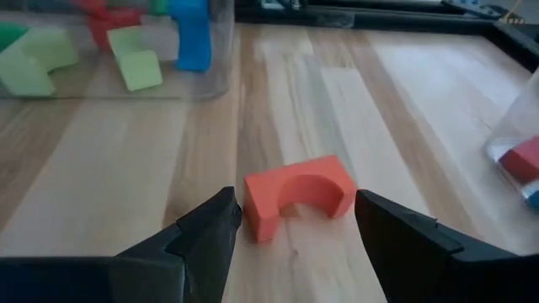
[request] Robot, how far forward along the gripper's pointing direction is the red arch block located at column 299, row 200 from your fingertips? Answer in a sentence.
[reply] The gripper's remaining advance to be level with the red arch block located at column 299, row 200 is 6.1 centimeters.
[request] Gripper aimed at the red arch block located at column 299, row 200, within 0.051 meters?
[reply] yes
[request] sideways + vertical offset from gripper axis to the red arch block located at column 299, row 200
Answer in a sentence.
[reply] In the tool frame, pointing the fingers straight at the red arch block located at column 299, row 200 calls for a shift of 0.5 centimeters right and 3.7 centimeters down.
